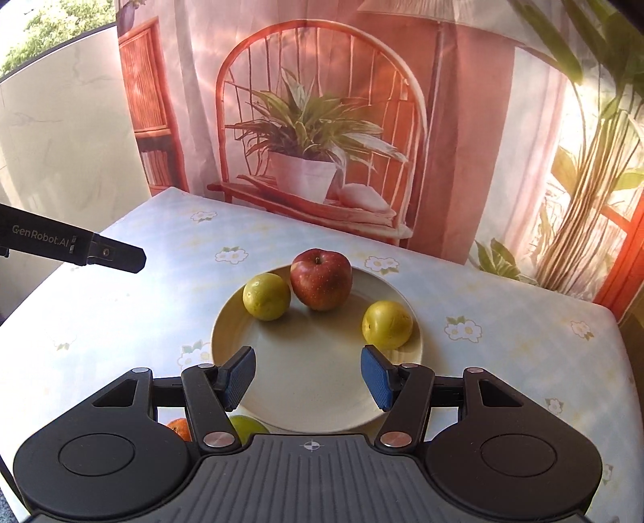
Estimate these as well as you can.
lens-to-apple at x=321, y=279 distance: 0.281 m.
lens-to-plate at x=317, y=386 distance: 0.254 m.
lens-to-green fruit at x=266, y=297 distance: 0.287 m.
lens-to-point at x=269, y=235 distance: 0.440 m.
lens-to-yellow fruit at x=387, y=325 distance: 0.255 m.
